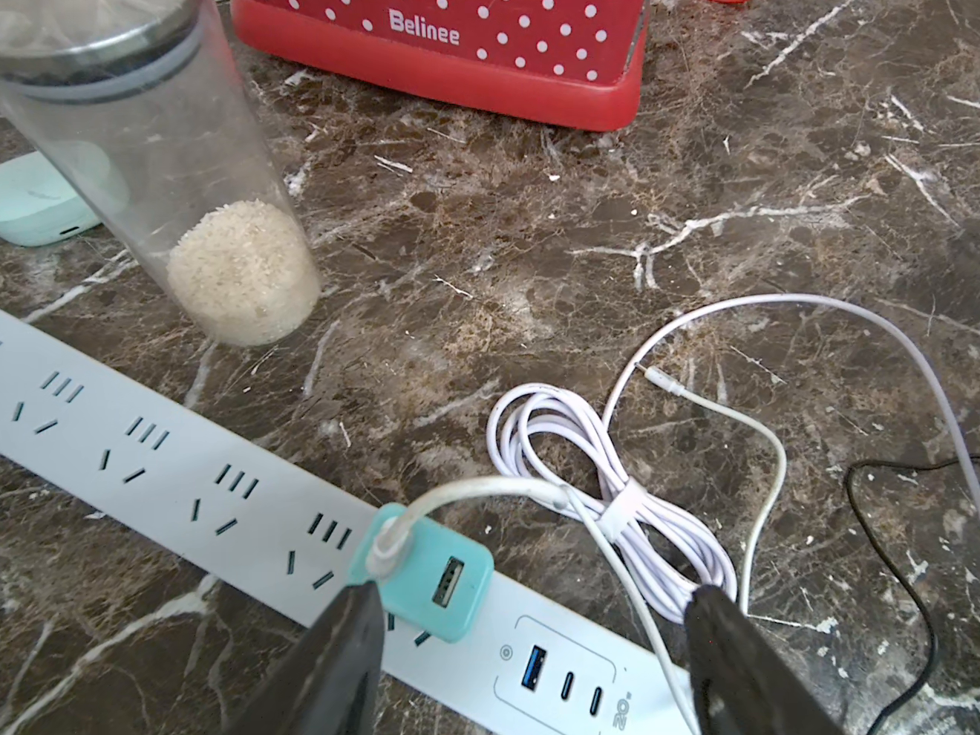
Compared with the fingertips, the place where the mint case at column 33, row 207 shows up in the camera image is higher.
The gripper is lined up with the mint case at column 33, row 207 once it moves 9.8in to the left and 1.0in up.
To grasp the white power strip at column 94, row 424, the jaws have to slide left.
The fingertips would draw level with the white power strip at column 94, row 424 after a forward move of 3.9in.
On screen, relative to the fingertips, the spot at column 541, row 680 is lower.
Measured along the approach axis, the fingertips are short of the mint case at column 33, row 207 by 7.3in.
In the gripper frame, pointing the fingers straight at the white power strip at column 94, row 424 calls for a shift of 6.9in to the left and 1.3in down.
